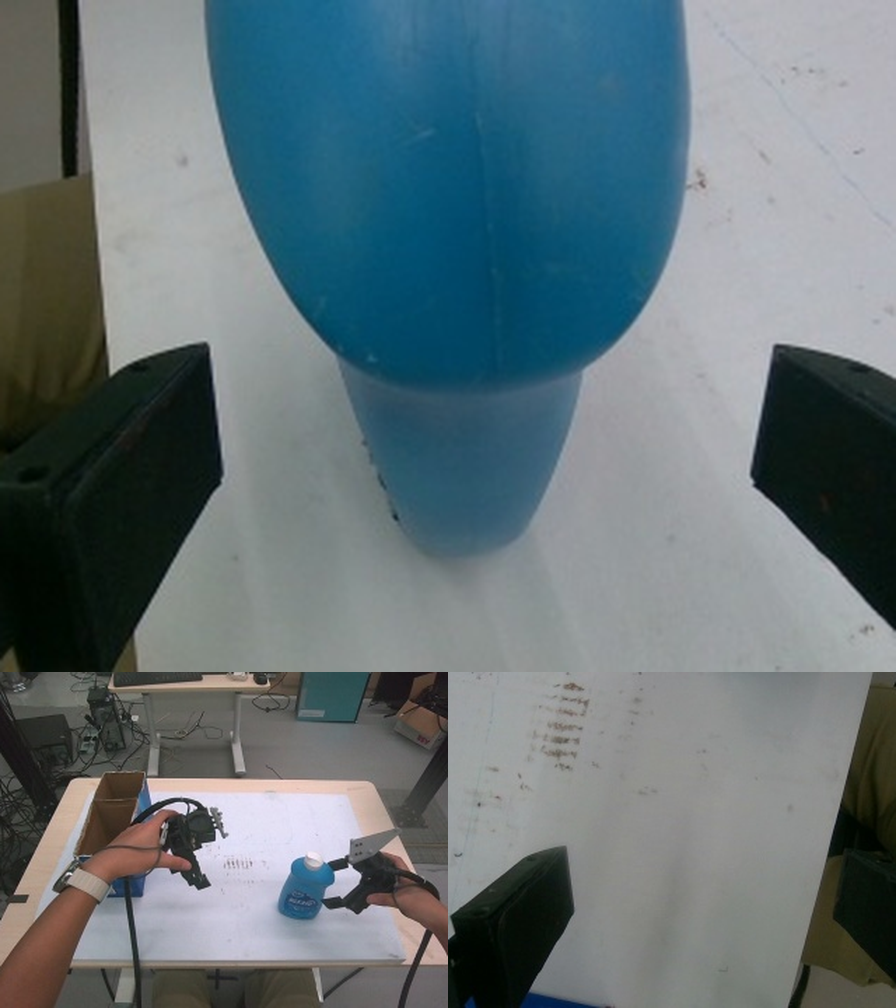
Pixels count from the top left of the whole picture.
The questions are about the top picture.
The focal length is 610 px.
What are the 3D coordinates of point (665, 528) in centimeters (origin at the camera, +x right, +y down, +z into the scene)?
(6.9, 6.1, 19.4)

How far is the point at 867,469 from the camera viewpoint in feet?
0.258

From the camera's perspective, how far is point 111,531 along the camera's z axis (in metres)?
0.065

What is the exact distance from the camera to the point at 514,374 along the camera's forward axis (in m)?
0.063

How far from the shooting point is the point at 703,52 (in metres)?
0.295

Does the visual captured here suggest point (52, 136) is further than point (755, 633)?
Yes

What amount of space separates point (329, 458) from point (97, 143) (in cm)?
19.1

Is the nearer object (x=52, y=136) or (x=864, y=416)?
(x=864, y=416)

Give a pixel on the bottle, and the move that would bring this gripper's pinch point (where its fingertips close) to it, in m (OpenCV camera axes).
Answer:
(451, 223), offset (-0.005, -0.017, -0.057)

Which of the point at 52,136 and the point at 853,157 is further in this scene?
the point at 52,136

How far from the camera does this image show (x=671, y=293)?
0.764 feet

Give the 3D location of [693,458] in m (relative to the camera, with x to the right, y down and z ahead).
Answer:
(0.081, 0.040, 0.204)

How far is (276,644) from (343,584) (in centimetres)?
2.6

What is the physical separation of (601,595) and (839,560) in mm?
112

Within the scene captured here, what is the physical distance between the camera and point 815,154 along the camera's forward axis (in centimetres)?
26.2

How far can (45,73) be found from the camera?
1.175 meters

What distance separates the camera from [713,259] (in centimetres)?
23.9

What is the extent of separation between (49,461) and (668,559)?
0.583 feet
